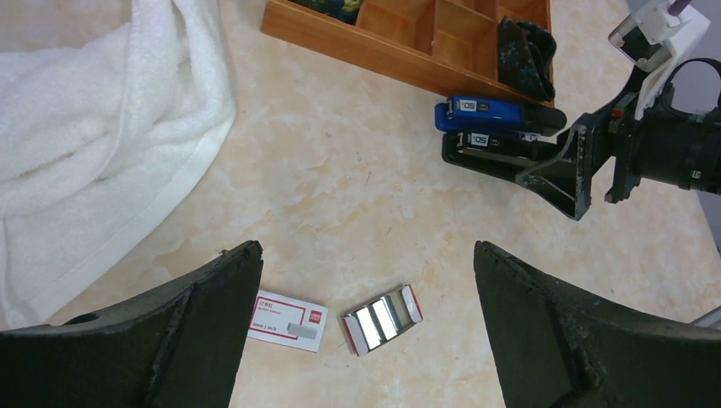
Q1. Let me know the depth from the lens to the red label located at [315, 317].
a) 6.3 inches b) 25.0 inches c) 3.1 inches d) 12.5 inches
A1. d)

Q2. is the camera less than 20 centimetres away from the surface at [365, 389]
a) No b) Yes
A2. a)

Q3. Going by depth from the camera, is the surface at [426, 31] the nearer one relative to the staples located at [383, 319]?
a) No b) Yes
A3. a)

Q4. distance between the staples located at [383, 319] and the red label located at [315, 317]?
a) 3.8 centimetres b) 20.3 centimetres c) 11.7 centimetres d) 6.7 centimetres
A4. d)

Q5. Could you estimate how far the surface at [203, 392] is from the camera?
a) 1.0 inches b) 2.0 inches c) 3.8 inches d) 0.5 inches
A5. c)

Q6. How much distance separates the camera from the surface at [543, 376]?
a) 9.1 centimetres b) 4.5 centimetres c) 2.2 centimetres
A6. a)

